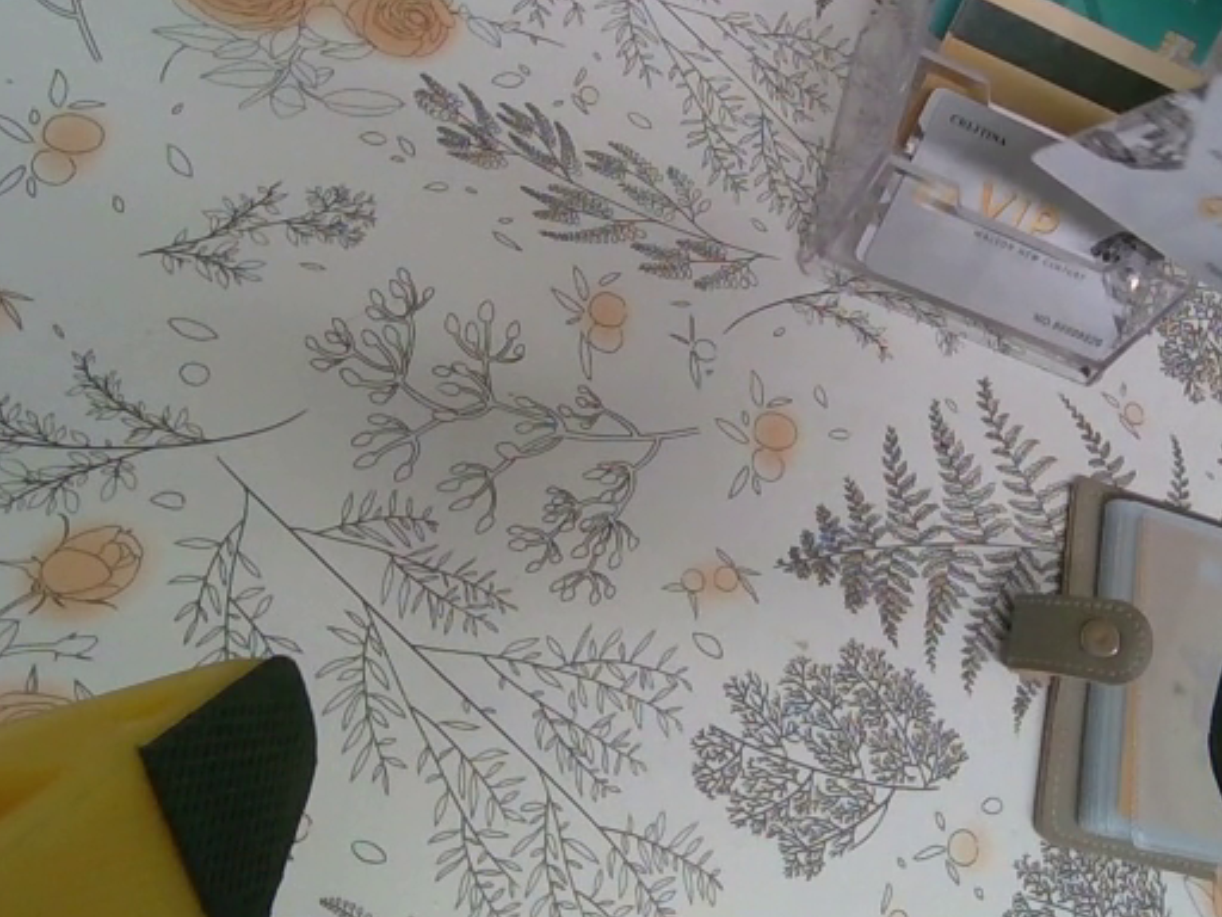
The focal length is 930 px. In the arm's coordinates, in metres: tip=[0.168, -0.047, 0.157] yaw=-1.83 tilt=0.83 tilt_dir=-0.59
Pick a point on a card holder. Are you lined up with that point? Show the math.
Card holder: pixel (1146, 803)
Spot straight below the gripper: (559, 678)
Gap right in the picture ≈ 0.159 m
Gap up in the picture ≈ -0.034 m
Picture right, in the arm's axes = (cos(yaw), sin(yaw)) = (cos(-1.83), sin(-1.83)) = (-0.256, -0.967)
Picture up, in the arm's axes = (-sin(yaw), cos(yaw)) = (0.967, -0.256)
Move = gap right · picture right + gap up · picture up = 0.159 · (-0.256, -0.967) + (-0.034) · (0.967, -0.256) = (-0.074, -0.145) m
New position = tip + move = (0.168, -0.047) + (-0.074, -0.145) = (0.094, -0.192) m
Length of the move = √((-0.074)² + (-0.145)²) = 0.163 m
Lined up (within 0.02 m)? 0.163 ≥ 0.02, so no
